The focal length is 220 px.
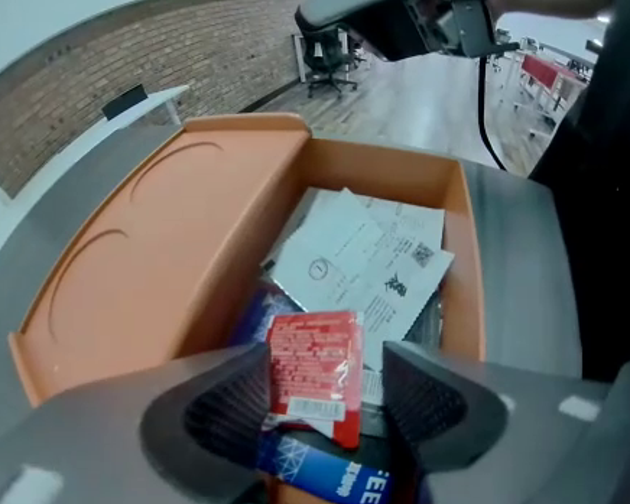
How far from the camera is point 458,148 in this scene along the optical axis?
1.469 meters

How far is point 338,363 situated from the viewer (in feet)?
0.332

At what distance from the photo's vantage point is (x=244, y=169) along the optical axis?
13.8 centimetres

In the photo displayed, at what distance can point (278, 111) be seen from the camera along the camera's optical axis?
2.127 meters

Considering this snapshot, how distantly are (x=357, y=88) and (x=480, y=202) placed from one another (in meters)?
2.966

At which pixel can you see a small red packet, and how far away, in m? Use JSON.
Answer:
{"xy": [314, 363], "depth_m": 0.104}

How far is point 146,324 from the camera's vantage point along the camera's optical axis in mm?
82

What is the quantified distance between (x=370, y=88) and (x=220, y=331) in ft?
10.238

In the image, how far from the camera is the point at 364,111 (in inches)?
75.68

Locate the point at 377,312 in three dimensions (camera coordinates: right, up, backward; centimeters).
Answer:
(3.8, -3.7, -12.7)

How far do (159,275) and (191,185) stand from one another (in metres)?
0.068

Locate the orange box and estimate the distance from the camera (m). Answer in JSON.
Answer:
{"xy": [468, 253], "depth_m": 0.105}

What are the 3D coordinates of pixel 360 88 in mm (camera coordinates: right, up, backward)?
(559, 2067, -2312)

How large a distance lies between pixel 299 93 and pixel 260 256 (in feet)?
10.004

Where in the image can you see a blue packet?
[334, 478]

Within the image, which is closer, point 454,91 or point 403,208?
point 403,208

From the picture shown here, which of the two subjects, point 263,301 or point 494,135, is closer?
point 263,301

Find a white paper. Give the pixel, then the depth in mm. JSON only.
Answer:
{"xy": [367, 253], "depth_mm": 149}

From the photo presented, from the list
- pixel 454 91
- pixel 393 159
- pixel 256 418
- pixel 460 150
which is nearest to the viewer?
pixel 256 418

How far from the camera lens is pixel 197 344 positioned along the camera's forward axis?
0.092 meters

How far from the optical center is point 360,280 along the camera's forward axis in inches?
5.49
